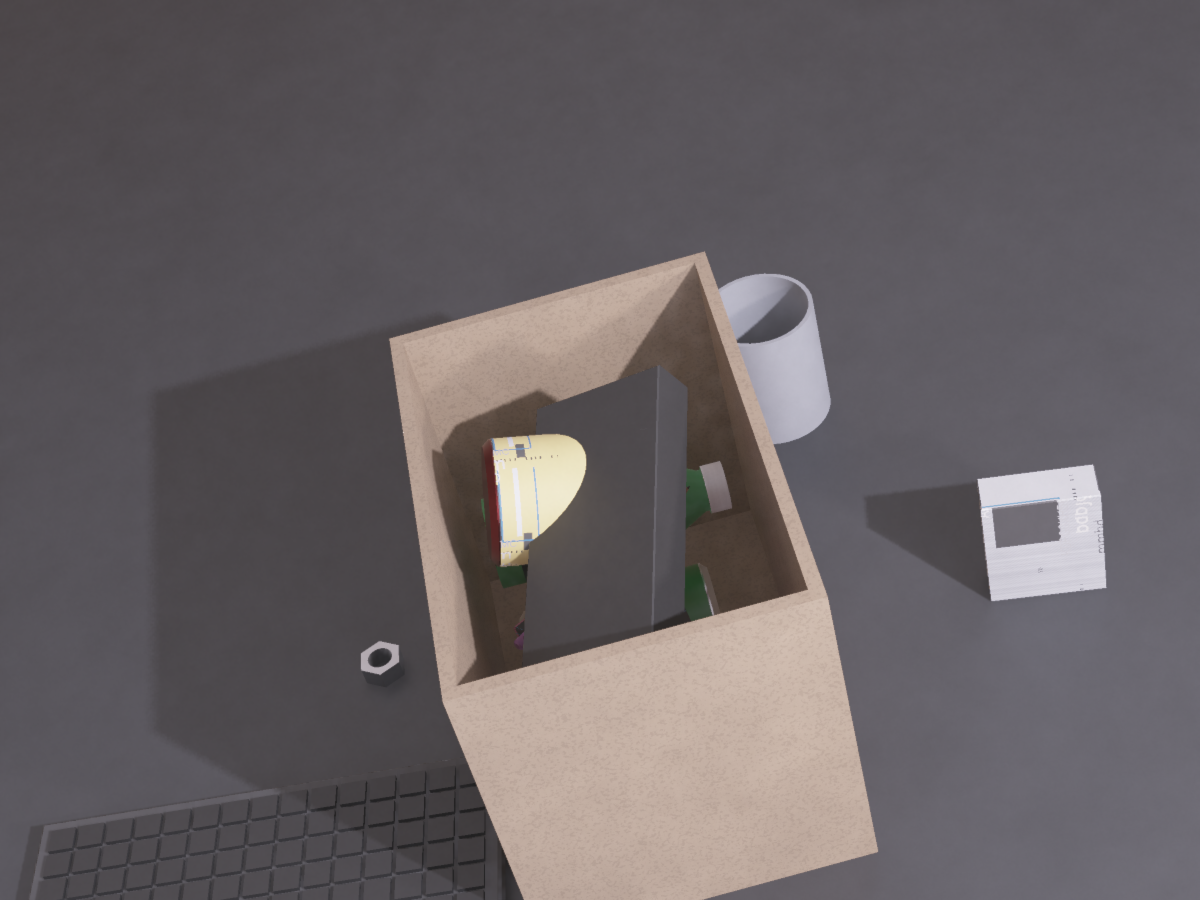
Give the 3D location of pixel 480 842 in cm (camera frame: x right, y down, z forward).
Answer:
(-7.1, 23.3, 120.2)

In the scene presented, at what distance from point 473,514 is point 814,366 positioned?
0.850 ft

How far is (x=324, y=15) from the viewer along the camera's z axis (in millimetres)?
1995

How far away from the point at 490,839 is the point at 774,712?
0.23m

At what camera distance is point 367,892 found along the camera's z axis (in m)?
1.19

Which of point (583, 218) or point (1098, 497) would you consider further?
point (583, 218)

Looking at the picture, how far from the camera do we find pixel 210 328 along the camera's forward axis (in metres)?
1.66

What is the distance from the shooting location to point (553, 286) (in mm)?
1604

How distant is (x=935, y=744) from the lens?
120.6 cm

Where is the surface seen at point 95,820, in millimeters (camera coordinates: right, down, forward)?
(-320, 235, 1282)

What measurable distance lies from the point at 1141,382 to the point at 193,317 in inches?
30.19

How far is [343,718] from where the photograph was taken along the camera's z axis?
4.329ft

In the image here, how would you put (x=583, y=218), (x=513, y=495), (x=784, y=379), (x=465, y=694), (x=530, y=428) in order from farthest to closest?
(x=583, y=218)
(x=784, y=379)
(x=530, y=428)
(x=513, y=495)
(x=465, y=694)

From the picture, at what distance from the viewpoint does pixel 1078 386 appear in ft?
4.59

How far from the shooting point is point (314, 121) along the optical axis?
185.6 centimetres

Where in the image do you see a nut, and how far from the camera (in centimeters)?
(379, 657), 134.4 centimeters

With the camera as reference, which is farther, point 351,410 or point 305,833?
point 351,410

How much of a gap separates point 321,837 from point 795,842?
294 mm
